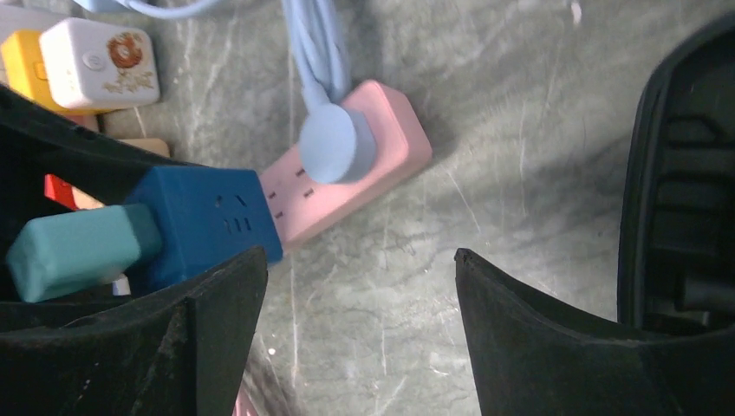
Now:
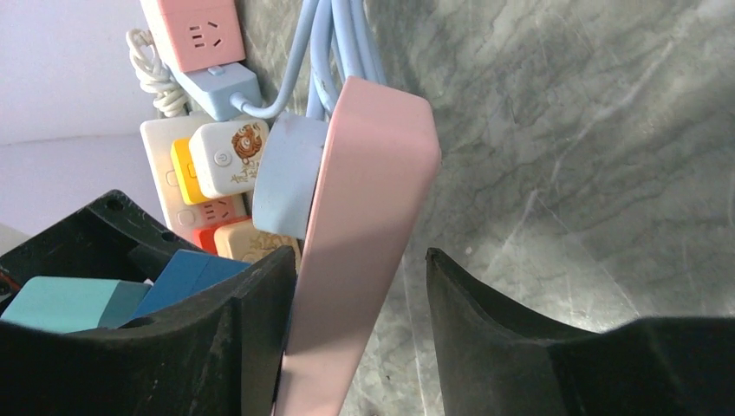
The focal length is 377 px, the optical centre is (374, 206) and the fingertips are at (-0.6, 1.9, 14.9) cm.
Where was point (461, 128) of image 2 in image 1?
[361, 62]
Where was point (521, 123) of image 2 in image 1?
[406, 63]
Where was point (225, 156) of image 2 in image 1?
[98, 59]
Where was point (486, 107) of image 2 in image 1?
[383, 47]
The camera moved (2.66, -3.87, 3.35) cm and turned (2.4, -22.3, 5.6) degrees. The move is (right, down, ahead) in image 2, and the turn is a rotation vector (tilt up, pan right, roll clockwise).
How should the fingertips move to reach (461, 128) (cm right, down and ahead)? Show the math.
Match in image 1: (361, 62)
Lens distortion: small
Without the rotation = (361, 62) rotated by (-2.4, 22.3, -5.6) degrees = (498, 67)
Parallax in y = 67 − 128 = -61 px
Pixels from centre = 67 − 206 = -139 px
Depth = (focal length × move down − pixels from centre × move ahead) / parallax = (377 × (-3.87) − (-139) × 3.35) / (-61) = (-1458.99 − (-465.65)) / (-61) = -993.34 / (-61) = 16.3 cm
Right of the camera = (x − centre x) × depth / focal length = (461 − 374) × 16.3 / 377 = 3.8 cm
Down from the camera = (y − centre y) × depth / focal length = (128 − 206) × 16.3 / 377 = -3.4 cm
Offset = (right, down, depth) − fingertips = (3.8, -3.4, 16.3) − (-0.6, 1.9, 14.9) = (4.4, -5.3, 1.4) cm
If I closed now, would that point be between the fingertips? no
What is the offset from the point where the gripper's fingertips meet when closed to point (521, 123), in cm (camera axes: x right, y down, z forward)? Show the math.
Match in image 1: (406, 63)
Lens distortion: small
Without the rotation = (406, 63) rotated by (-2.4, 22.3, -5.6) degrees = (549, 56)
Parallax in y = 56 − 123 = -67 px
Pixels from centre = 56 − 206 = -150 px
Depth = (focal length × move down − pixels from centre × move ahead) / parallax = (377 × (-3.87) − (-150) × 3.35) / (-67) = (-1458.99 − (-502.5)) / (-67) = -956.49 / (-67) = 14.3 cm
Right of the camera = (x − centre x) × depth / focal length = (521 − 374) × 14.3 / 377 = 5.6 cm
Down from the camera = (y − centre y) × depth / focal length = (123 − 206) × 14.3 / 377 = -3.1 cm
Offset = (right, down, depth) − fingertips = (5.6, -3.1, 14.3) − (-0.6, 1.9, 14.9) = (6.2, -5.0, -0.6) cm
If I closed now, would that point be between the fingertips? no
